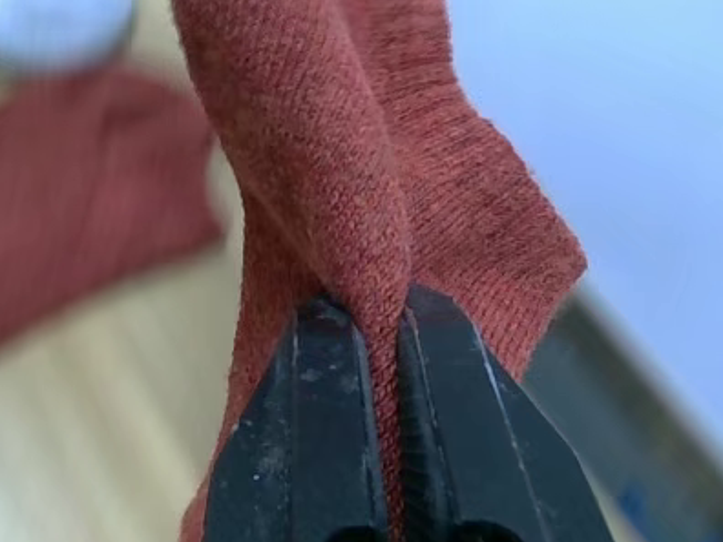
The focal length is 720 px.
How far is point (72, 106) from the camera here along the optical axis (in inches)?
9.32

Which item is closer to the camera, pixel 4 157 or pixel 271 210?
pixel 271 210

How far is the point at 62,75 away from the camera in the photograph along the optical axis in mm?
243

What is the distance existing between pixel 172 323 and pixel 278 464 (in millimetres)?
152

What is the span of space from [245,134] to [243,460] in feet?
0.151

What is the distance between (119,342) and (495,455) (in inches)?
6.18

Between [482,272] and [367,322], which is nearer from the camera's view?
[367,322]

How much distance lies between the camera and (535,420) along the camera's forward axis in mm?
71

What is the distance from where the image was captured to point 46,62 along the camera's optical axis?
9.87 inches

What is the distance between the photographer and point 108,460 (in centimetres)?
18.1

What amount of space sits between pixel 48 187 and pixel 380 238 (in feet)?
0.535

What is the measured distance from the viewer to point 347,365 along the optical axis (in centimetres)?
7.5

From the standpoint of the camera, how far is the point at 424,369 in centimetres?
7.5

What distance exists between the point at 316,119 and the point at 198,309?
0.137 meters

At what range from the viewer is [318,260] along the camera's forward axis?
8.9cm

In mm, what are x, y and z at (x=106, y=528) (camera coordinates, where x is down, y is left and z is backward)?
(62, 62, -172)

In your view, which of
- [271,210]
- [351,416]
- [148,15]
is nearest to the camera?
[351,416]

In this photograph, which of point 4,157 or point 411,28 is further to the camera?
point 4,157

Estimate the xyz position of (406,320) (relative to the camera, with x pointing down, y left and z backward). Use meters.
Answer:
(0.006, -0.005, -0.084)

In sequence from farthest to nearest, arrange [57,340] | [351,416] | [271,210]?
[57,340]
[271,210]
[351,416]

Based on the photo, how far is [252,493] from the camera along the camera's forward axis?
0.207 ft

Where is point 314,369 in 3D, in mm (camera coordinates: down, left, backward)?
(10, 5, -74)
